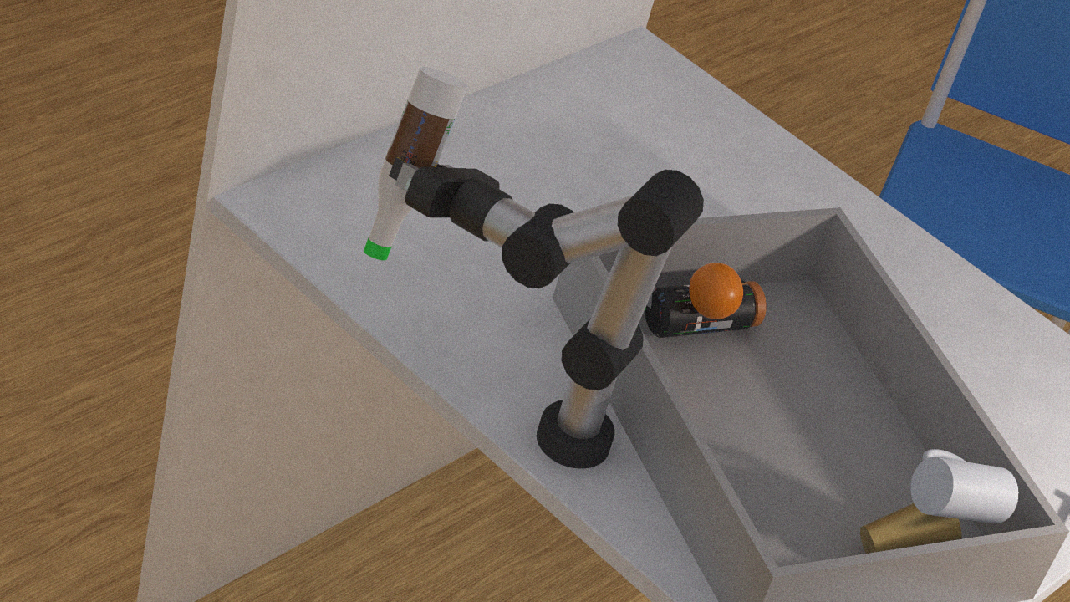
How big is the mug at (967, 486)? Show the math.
Actual size ≈ 12.7 cm
Endpoints: (912, 479), (1017, 494)
Size in pixels = √((1017 - 912)² + (494 - 479)²) = 106 px
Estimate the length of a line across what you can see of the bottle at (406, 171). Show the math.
Actual size ≈ 23.8 cm
Endpoints: (373, 258), (445, 73)
Size in pixels = √((445 - 373)² + (258 - 73)²) = 199 px
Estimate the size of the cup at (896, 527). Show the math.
Actual size ≈ 11.4 cm
Endpoints: (860, 533), (956, 518)
Size in pixels = √((956 - 860)² + (533 - 518)²) = 97 px
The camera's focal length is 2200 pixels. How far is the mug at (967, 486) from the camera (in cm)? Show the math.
Depth = focal length × actual size / size in pixels = 2200 × 12.7 / 106 = 263.6 cm
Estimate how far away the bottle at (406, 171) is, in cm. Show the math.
Depth = focal length × actual size / size in pixels = 2200 × 23.8 / 199 = 263.1 cm
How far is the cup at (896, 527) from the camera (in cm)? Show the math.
Depth = focal length × actual size / size in pixels = 2200 × 11.4 / 97 = 258.6 cm
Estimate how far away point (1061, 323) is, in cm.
430.0
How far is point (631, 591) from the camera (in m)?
3.724
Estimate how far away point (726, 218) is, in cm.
289.5
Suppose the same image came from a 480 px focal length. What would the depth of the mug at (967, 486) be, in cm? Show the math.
Depth = focal length × actual size / size in pixels = 480 × 12.7 / 106 = 57.5 cm
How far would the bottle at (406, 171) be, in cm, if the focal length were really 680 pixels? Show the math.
Depth = focal length × actual size / size in pixels = 680 × 23.8 / 199 = 81.3 cm
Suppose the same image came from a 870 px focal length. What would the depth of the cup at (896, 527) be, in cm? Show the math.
Depth = focal length × actual size / size in pixels = 870 × 11.4 / 97 = 102.2 cm
